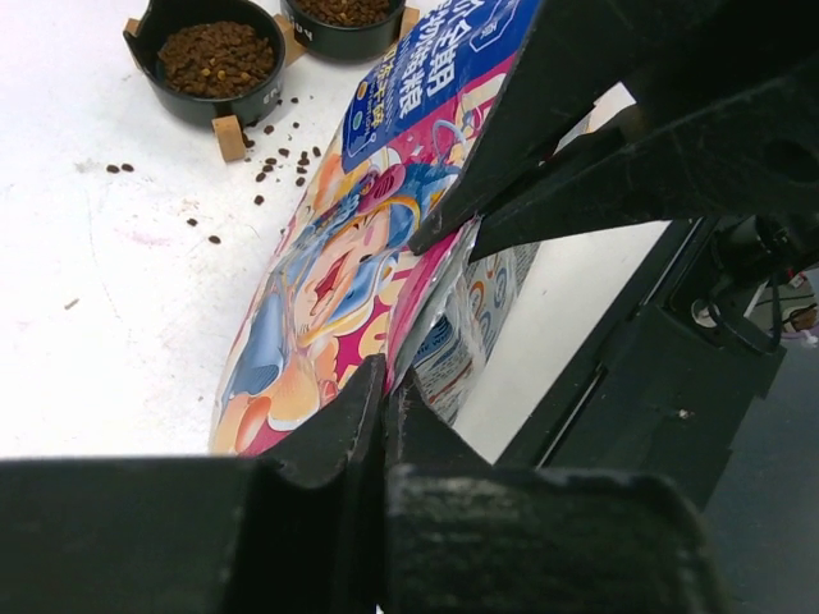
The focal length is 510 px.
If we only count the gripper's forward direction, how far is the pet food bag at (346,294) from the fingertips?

around 2.0in

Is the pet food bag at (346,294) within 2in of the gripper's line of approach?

yep

